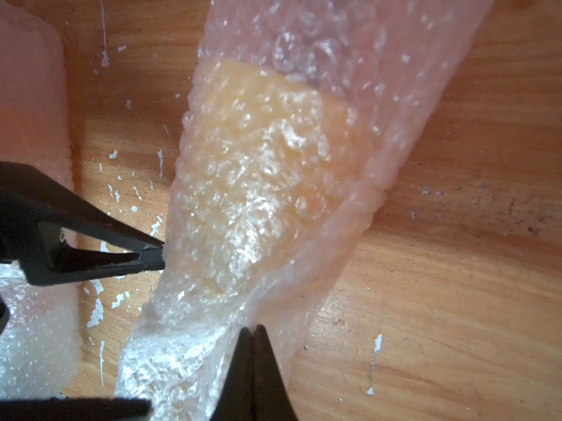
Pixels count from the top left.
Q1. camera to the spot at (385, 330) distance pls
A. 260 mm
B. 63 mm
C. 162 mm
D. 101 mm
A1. C

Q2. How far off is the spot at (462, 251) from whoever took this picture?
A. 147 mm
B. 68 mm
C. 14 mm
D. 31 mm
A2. A

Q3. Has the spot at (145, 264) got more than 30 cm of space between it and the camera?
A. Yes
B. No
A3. B

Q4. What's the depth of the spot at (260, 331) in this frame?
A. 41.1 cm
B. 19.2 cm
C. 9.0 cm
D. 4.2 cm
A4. C

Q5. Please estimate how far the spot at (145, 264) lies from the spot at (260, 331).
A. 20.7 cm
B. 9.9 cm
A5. B

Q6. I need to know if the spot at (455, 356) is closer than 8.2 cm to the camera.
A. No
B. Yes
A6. A

